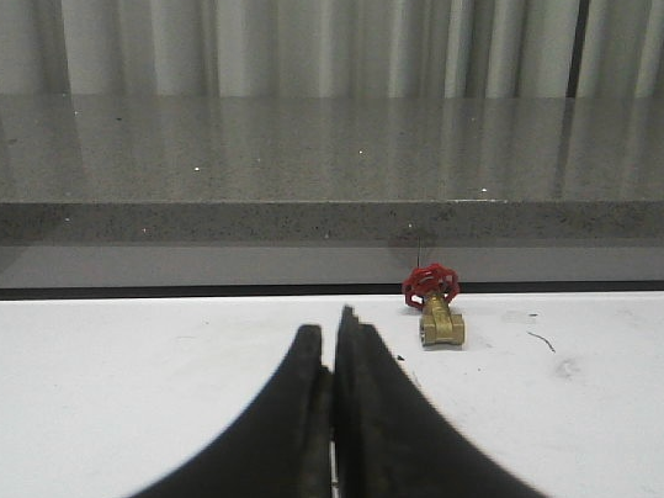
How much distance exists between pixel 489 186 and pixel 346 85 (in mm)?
634

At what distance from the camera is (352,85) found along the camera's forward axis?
1175 millimetres

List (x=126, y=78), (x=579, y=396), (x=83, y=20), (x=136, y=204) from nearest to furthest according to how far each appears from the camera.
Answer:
(x=579, y=396)
(x=136, y=204)
(x=83, y=20)
(x=126, y=78)

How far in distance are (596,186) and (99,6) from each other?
90.0 cm

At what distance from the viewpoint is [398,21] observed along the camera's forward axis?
109.4cm

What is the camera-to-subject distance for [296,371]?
10.2cm

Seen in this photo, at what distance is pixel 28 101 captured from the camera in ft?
3.460

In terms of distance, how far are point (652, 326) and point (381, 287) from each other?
24.3 cm

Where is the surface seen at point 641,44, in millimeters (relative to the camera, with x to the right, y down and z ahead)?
(588, -388, 1138)

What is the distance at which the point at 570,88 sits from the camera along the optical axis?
1.176 meters

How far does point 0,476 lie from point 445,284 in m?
0.357

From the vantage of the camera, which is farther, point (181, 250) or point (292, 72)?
point (292, 72)

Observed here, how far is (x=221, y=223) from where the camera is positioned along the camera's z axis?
1.839 ft

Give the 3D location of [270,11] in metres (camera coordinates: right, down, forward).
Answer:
(-0.114, -0.438, 1.108)

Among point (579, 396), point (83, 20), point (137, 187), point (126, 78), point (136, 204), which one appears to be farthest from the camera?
point (126, 78)

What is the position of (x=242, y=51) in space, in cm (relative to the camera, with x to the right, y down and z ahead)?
(-16.4, -36.2, 109.9)

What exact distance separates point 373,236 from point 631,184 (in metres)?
0.267

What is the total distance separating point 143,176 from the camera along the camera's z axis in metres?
0.628

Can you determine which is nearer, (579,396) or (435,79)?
(579,396)

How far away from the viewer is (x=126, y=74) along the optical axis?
113.9 cm

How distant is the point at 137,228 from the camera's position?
1.837 feet

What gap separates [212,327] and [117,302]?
0.106 metres

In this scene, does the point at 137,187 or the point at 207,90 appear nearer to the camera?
the point at 137,187
